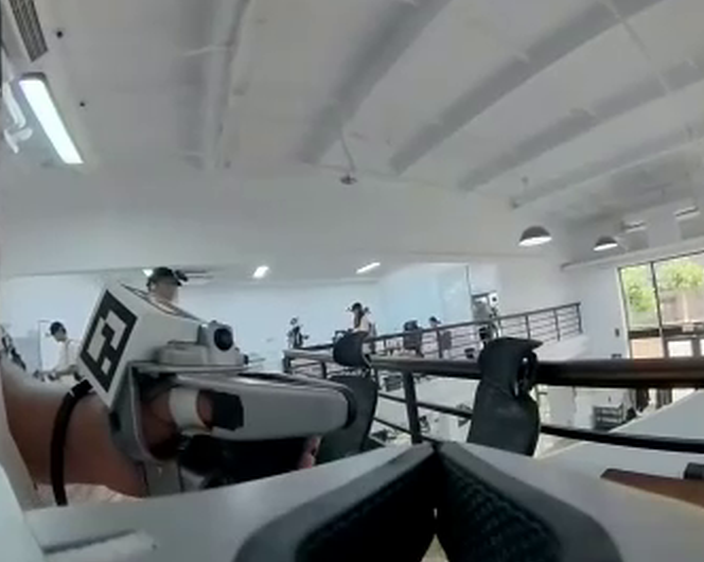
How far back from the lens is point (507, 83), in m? 3.058
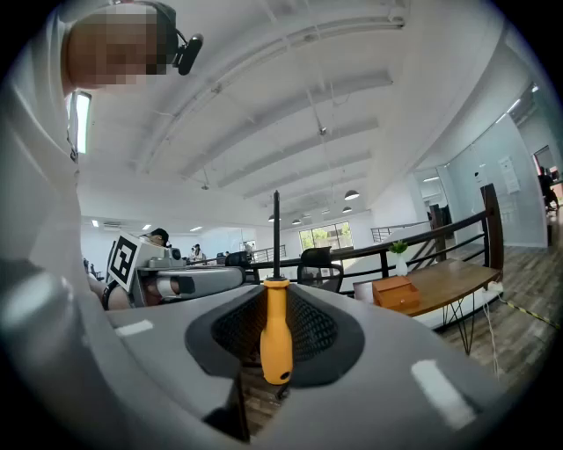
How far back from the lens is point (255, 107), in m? 2.134
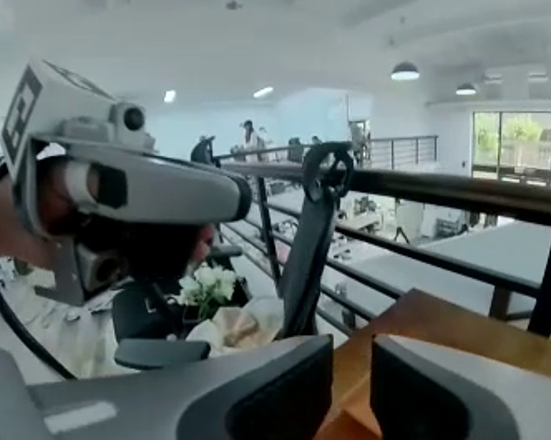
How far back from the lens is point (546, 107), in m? 3.340
